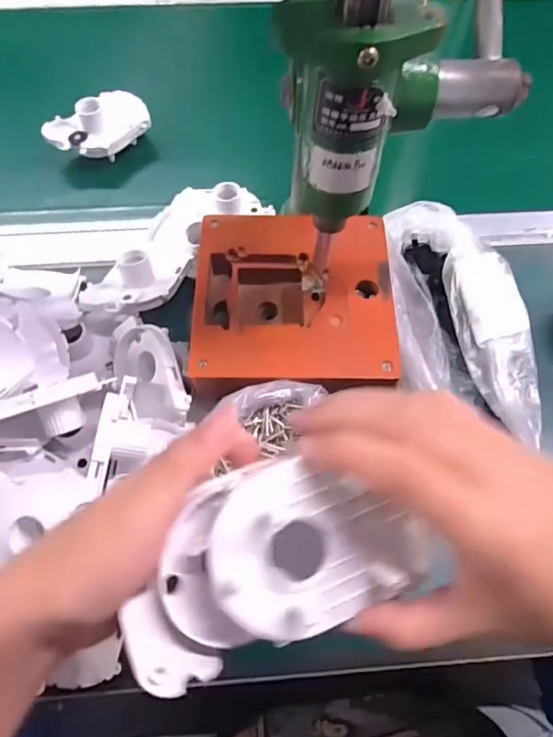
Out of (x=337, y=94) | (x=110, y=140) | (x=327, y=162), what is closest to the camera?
(x=337, y=94)

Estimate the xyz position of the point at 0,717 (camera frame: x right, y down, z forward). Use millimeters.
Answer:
(-108, 136, 197)

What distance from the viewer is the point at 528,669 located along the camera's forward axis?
0.50 metres

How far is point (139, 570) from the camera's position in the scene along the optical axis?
18.6cm

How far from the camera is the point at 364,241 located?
1.337ft

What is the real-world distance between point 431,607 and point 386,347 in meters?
0.21

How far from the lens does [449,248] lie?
0.46 metres

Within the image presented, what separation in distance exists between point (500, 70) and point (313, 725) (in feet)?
1.40

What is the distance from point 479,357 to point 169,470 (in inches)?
12.24

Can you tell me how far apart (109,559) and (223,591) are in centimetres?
4.3

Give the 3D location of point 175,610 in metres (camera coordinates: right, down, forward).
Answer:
(-0.038, 0.091, 0.190)

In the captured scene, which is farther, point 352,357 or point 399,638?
point 352,357

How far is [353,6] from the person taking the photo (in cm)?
20.6

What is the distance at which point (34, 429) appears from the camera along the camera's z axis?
36.2 cm

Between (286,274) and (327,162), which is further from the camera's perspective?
(286,274)

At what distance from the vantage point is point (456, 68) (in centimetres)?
25.7

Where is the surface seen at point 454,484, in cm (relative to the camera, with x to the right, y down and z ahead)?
(6.0, 3.9, 16.9)

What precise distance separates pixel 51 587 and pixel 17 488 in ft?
0.61

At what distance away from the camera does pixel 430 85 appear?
0.25 meters

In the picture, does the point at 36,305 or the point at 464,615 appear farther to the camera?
the point at 36,305

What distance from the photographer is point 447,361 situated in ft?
1.42

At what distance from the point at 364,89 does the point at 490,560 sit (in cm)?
19.7

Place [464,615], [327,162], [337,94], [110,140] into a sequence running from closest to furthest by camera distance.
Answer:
[464,615] < [337,94] < [327,162] < [110,140]
